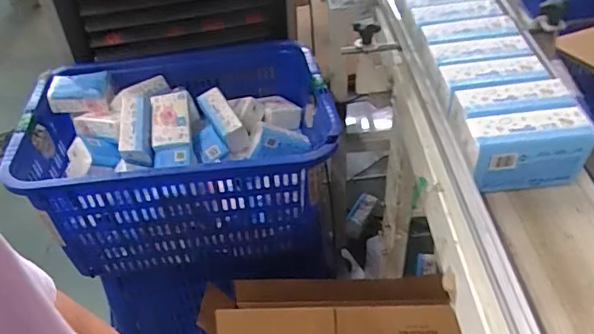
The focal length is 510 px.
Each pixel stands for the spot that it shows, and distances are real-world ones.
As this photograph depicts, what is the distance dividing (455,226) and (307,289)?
65.2cm

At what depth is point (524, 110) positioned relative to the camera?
667 mm

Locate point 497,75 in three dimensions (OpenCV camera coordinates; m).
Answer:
(0.267, -0.122, 0.718)

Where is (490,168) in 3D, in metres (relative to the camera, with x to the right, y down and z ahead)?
(0.233, 0.003, 0.642)

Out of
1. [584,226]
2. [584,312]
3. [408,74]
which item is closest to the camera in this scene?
[584,312]

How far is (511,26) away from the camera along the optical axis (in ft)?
2.60

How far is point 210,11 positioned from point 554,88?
0.84 metres

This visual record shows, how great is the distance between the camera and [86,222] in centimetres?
108.2

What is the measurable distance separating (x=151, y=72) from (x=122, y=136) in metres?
0.24

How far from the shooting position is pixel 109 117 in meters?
1.20

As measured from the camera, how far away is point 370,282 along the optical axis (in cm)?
121.0

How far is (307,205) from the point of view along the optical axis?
1.13 m

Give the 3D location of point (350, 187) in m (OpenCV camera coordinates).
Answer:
(0.204, 0.081, 1.991)

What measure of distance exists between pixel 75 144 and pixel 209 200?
330mm

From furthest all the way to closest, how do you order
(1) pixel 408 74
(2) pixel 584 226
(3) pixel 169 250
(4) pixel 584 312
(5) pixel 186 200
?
(3) pixel 169 250 > (5) pixel 186 200 > (1) pixel 408 74 > (2) pixel 584 226 > (4) pixel 584 312

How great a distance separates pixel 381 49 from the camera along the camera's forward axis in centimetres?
87.1

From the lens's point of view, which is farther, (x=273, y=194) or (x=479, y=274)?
(x=273, y=194)

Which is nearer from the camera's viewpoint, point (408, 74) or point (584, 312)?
point (584, 312)

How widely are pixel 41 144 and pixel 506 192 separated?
1.06 metres

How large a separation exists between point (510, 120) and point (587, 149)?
0.09 m

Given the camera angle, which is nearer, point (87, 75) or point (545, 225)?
point (545, 225)

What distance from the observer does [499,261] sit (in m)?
0.59

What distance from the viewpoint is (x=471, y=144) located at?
0.64 metres
